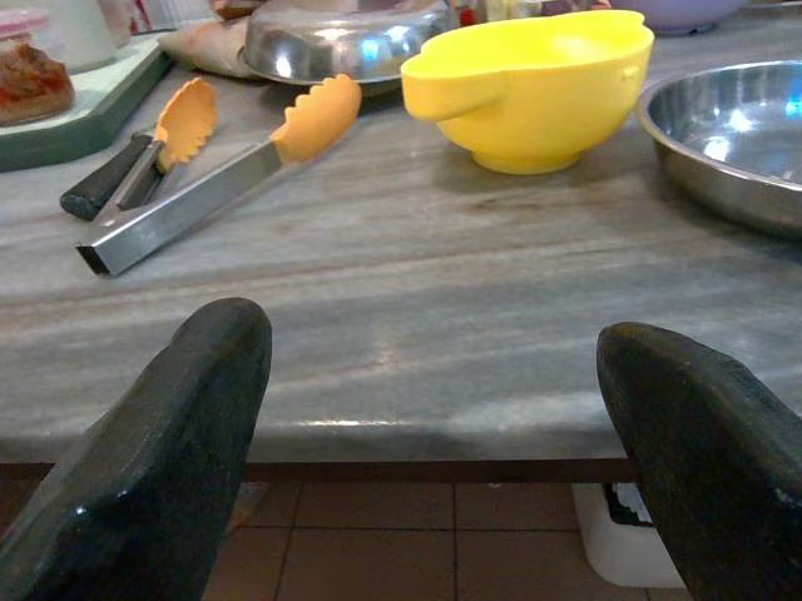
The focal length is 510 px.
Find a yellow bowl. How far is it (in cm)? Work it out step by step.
Position in the image: (533, 89)
Opposite edges: (408, 110), (643, 83)
Size in pixels = sqrt((643 - 408)^2 + (110 - 83)^2) = 237 px
Physical size ≈ 10.0 cm
Depth = focal length * physical size / size in pixels = 510 * 10.0 / 237 = 21.5 cm
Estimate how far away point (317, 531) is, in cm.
88.6
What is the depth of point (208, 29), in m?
0.463
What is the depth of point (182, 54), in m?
0.485
